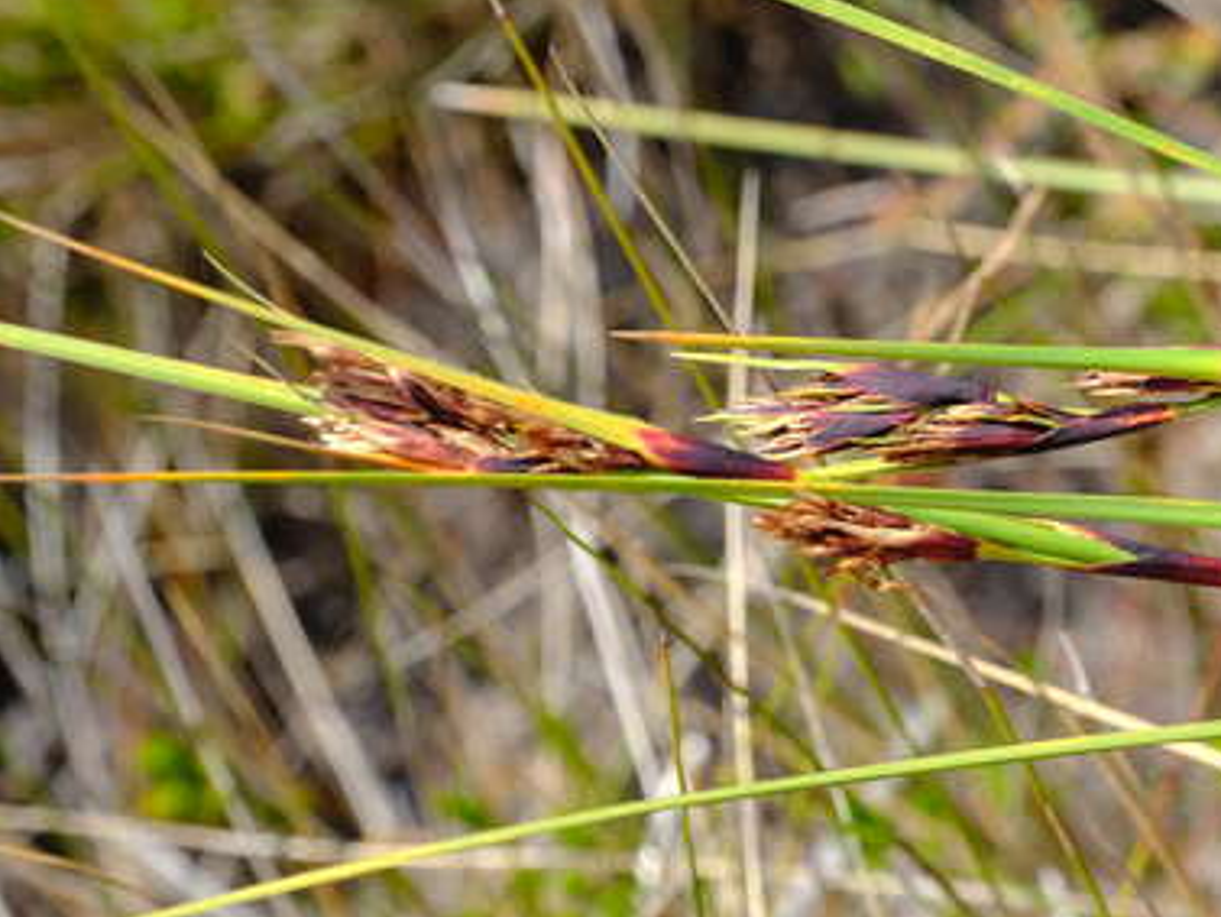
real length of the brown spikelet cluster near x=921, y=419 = 3.3 cm
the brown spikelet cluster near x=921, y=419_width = 0.7 cm
